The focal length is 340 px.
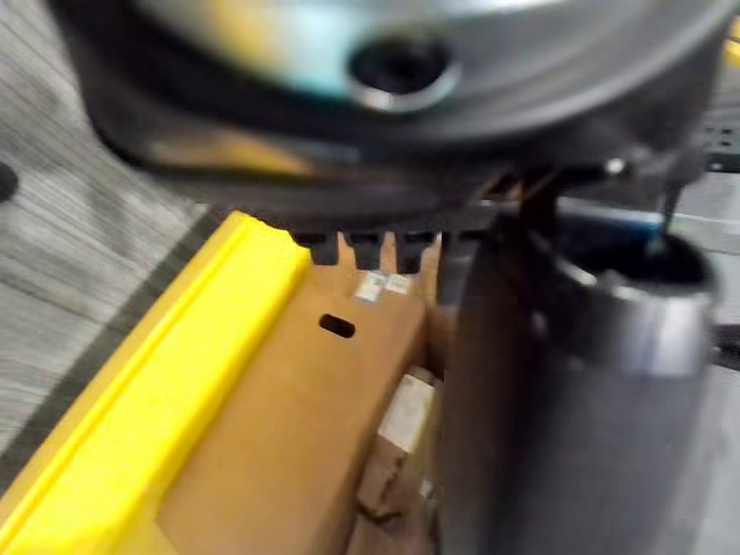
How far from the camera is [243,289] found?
595 mm

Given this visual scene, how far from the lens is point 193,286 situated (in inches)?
20.89

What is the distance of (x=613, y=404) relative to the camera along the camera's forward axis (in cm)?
4.2

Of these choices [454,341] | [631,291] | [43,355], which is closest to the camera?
[631,291]

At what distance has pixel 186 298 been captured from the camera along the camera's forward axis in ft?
1.741

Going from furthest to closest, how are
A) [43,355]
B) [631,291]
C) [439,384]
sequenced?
[43,355] > [439,384] > [631,291]

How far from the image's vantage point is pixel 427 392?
46.4cm

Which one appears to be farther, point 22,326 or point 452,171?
point 22,326

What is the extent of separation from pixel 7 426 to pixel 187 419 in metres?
0.310

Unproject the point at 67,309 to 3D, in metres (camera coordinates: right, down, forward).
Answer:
(-0.554, 0.019, 0.599)

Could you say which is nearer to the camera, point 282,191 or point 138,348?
point 282,191

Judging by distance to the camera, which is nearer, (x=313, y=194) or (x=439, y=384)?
(x=313, y=194)

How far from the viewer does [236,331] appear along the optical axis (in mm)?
607

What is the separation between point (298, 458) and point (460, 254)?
45.6 centimetres

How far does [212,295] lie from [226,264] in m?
0.056

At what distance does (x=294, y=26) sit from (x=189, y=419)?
2.263 ft

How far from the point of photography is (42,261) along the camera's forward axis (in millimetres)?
563

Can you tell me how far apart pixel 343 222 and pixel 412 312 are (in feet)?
1.481

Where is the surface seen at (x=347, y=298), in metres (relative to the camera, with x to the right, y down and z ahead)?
(-0.066, 0.002, 0.594)

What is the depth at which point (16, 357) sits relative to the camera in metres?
0.572

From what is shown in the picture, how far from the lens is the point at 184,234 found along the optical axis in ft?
2.227

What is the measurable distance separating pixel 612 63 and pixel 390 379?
0.461m

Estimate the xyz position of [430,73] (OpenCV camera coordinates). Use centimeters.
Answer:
(0.5, -2.7, 4.1)
